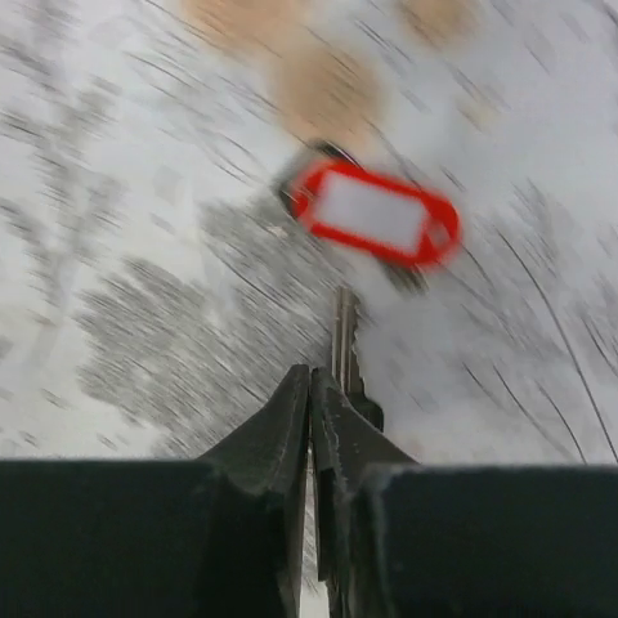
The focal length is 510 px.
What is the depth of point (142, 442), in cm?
15.7
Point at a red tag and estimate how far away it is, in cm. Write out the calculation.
Position in the image: (361, 209)
Opposite edges: (296, 185), (459, 245)
Apparent span = sqrt((459 - 296)^2 + (245 - 185)^2) = 174 px
True span ≈ 5.1 cm
Depth = focal length * true span / apparent span = 510 * 5.1 / 174 = 14.9 cm
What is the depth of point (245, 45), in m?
0.138
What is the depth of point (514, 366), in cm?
15.4
